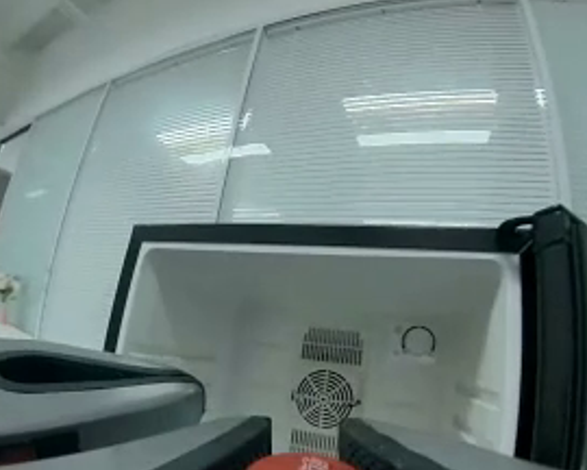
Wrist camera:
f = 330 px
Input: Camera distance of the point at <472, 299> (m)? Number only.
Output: 0.29
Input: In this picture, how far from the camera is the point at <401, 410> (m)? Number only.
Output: 0.39
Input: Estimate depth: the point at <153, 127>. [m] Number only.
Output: 1.51
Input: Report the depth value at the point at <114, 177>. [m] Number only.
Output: 1.53
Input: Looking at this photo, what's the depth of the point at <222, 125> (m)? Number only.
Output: 1.31
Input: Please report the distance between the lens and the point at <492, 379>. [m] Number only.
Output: 0.24
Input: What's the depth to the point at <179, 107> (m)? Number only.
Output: 1.47
